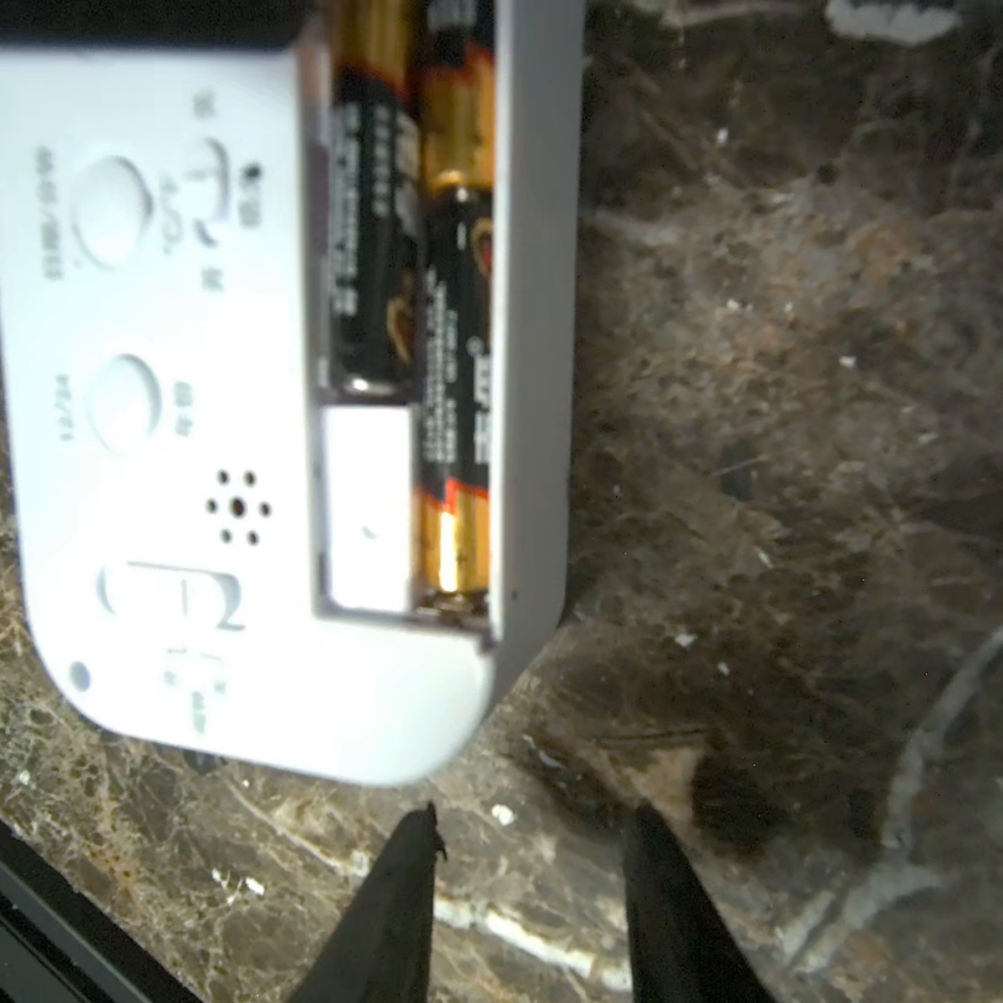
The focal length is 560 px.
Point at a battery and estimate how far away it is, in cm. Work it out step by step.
Pixel: (375, 211)
Edges: (331, 200), (419, 201)
Size in the image = sqrt((419 - 331)^2 + (201 - 200)^2) = 88 px
Real size ≈ 1.0 cm
Distance = focal length * real size / size in the image = 560 * 1.0 / 88 = 6.4 cm
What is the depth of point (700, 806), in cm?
10.8
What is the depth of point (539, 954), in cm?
12.0
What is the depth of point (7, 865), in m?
0.162
